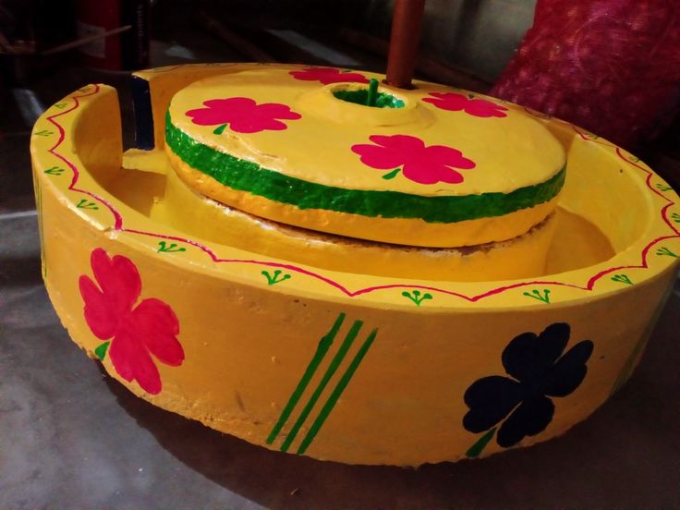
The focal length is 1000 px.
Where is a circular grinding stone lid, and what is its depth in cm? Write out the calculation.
Pixel: (365, 157)
Endpoints: (168, 127), (562, 182)
Size in pixels = sqrt((562 - 168)^2 + (182 - 127)^2) = 398 px
Actual size ≈ 35.0 cm
Depth = focal length * actual size / size in pixels = 1000 * 35.0 / 398 = 87.9 cm
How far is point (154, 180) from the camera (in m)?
1.10
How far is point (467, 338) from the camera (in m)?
0.75
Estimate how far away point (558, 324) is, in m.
0.77
